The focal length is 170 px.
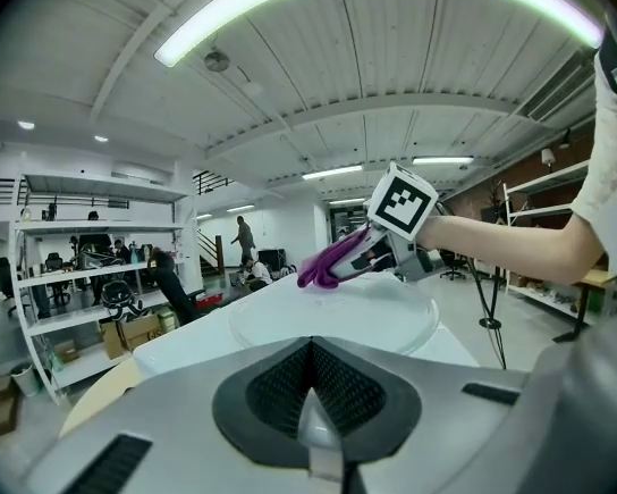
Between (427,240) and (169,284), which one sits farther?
(169,284)

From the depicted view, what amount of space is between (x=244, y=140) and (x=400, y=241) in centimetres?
291.9

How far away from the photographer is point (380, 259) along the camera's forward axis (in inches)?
10.36

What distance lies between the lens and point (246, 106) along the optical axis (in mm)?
1805

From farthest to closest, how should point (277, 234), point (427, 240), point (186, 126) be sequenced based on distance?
point (277, 234) → point (186, 126) → point (427, 240)

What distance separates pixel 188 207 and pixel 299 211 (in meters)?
3.204

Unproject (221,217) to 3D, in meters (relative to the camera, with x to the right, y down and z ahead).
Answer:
(-2.950, -1.024, 5.461)

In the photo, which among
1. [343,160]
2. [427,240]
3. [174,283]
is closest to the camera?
[427,240]

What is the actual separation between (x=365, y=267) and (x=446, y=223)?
0.131 m

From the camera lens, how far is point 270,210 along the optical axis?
5.165 meters

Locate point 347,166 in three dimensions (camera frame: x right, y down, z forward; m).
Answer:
(0.760, -1.580, 3.151)

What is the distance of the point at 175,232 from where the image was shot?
2194 mm

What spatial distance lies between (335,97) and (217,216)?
5222mm

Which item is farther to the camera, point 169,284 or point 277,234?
point 277,234

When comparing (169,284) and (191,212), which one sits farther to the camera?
(191,212)

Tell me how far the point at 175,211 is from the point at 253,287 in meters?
1.921

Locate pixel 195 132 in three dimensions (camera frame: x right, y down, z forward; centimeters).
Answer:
(-172.5, -178.0, 209.1)

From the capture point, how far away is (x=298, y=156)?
335.0 centimetres

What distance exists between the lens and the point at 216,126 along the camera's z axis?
2.094 metres

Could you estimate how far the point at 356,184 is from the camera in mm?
4836

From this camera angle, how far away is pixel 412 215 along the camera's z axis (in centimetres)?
18.5

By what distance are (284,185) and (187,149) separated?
2.563m

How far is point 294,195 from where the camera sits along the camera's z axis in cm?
493.5
